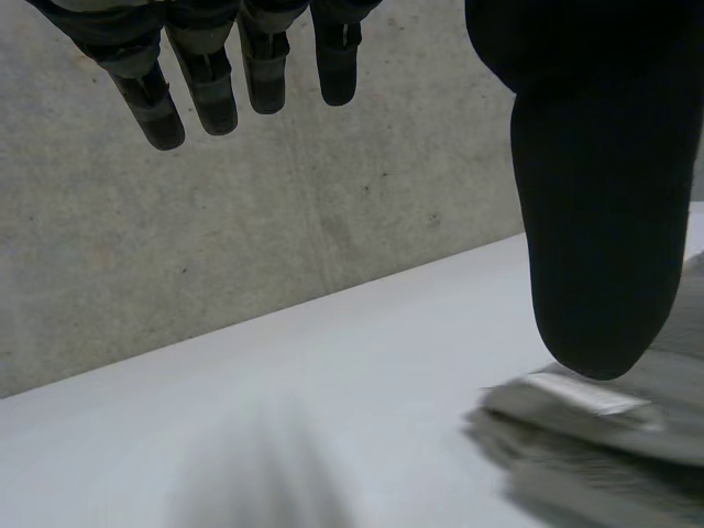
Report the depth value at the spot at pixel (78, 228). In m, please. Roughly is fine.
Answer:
~0.57 metres
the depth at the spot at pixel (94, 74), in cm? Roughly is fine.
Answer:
~56 centimetres
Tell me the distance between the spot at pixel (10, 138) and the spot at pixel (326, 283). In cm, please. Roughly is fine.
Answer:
~46 centimetres
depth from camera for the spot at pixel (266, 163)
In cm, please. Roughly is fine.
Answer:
~65 centimetres
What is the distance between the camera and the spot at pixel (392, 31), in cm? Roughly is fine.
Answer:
~69 centimetres
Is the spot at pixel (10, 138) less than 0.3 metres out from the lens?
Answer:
Nope
